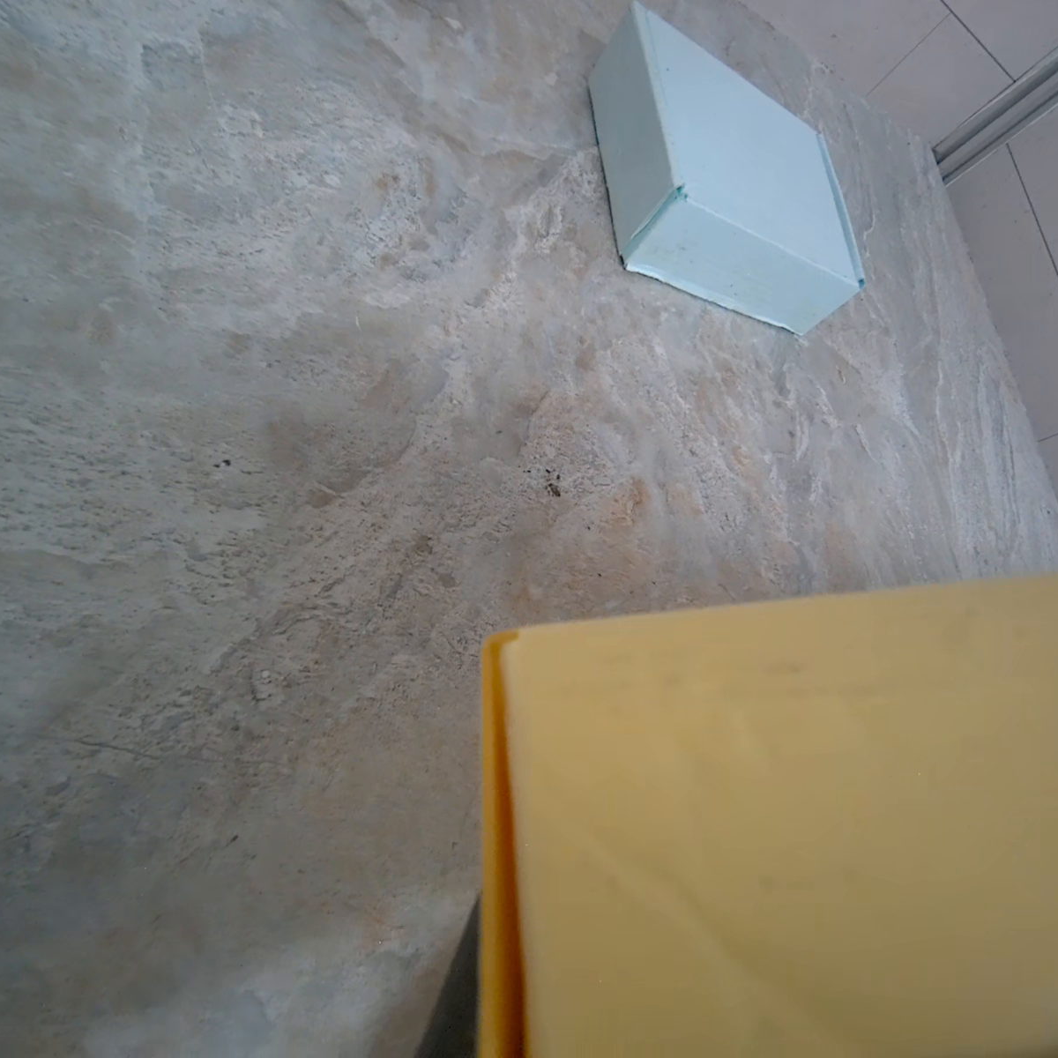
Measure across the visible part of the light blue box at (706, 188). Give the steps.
Physical span ≈ 17.5 cm
Endpoints: (592, 105), (853, 295)
Span in pixels = √((853 − 592)² + (295 − 105)²) = 323 px
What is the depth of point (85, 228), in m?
0.166
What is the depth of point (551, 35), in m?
0.311
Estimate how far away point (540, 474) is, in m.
0.230
